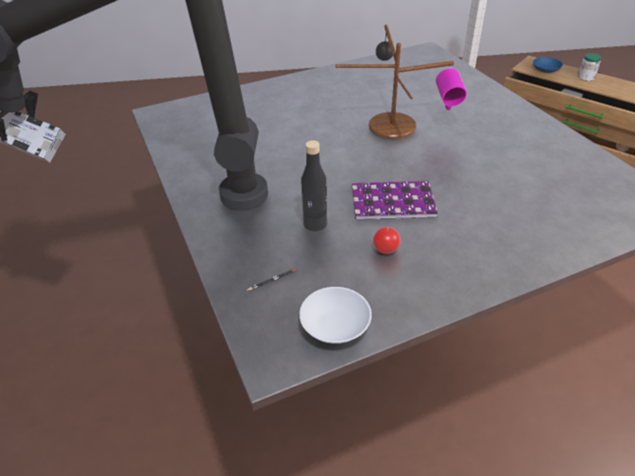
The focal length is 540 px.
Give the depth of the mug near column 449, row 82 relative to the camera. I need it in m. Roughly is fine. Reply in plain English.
Around 1.5 meters.
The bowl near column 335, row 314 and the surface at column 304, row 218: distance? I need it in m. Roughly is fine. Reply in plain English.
Straight line: 0.3 meters.
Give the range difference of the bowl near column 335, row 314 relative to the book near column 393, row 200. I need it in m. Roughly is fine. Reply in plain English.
Looks like -0.3 meters.
